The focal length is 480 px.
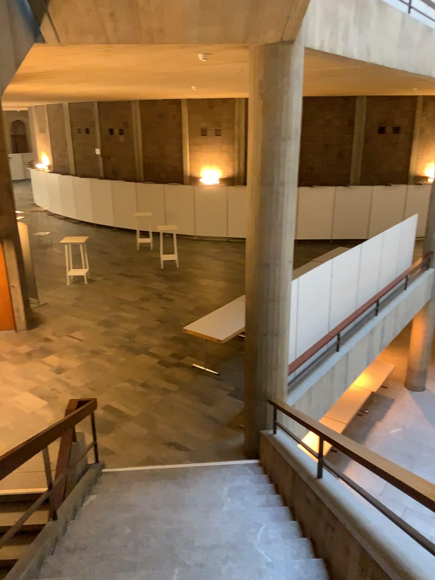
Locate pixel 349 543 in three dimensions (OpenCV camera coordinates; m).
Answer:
(0.75, 1.47, 2.73)

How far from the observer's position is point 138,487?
15.8 ft

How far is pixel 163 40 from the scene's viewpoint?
4.38 m

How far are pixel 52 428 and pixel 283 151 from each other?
10.6ft

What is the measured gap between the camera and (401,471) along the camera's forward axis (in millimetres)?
2174

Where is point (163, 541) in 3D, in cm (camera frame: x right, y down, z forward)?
(-40, 193, 362)

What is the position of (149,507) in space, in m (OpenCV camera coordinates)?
(-0.59, 1.99, 4.28)

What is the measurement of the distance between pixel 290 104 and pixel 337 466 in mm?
3243

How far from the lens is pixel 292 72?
453 centimetres

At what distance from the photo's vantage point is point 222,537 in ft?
12.0

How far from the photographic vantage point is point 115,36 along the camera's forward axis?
4.29 m

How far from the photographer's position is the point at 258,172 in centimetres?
492

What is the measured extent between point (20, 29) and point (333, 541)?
4.29 metres

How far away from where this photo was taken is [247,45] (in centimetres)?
451

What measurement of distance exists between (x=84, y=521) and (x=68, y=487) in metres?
0.59

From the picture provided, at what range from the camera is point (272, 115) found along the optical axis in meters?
4.72
